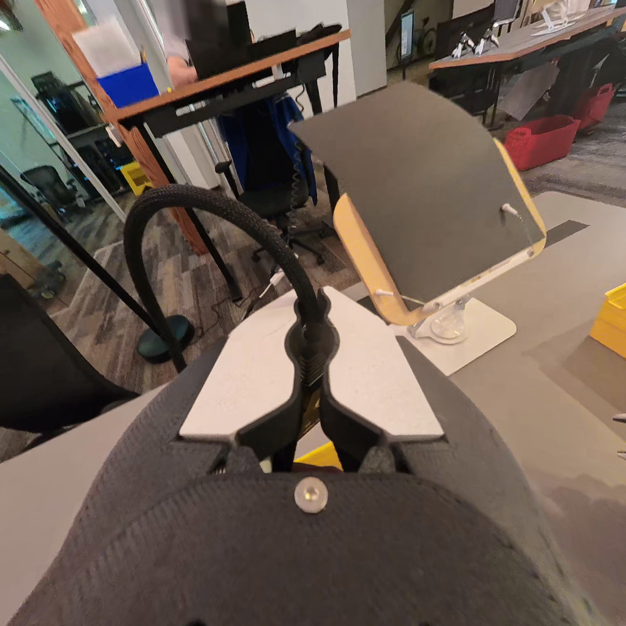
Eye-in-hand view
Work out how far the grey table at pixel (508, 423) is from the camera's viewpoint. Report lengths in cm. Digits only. 42.8
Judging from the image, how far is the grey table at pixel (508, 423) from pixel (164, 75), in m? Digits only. 4.625
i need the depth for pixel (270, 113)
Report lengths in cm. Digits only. 177.3
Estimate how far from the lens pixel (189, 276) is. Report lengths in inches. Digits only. 96.9
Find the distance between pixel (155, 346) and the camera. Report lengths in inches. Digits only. 69.1
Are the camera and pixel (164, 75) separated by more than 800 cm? no
